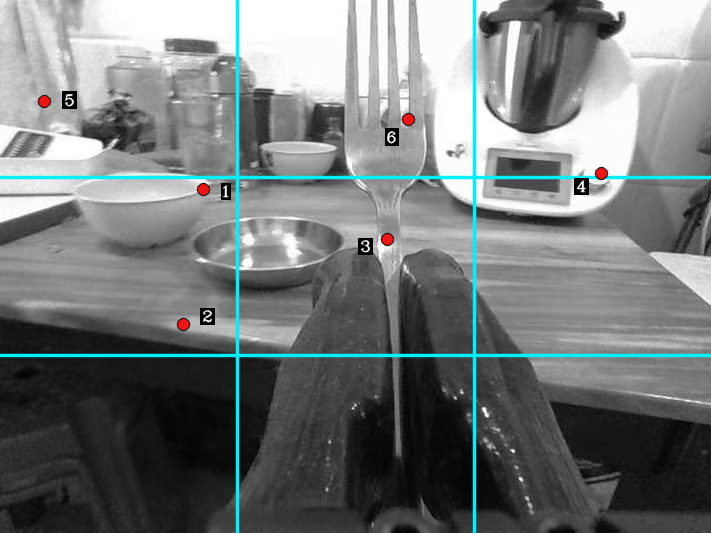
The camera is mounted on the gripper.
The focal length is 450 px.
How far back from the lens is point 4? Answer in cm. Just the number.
62.9

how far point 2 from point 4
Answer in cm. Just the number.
57.9

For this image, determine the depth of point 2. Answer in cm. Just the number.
35.3

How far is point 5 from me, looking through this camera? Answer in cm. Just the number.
103.7

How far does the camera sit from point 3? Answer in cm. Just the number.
11.1

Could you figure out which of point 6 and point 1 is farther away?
point 1

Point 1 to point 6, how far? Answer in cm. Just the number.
41.6

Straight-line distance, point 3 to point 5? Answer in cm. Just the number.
123.0

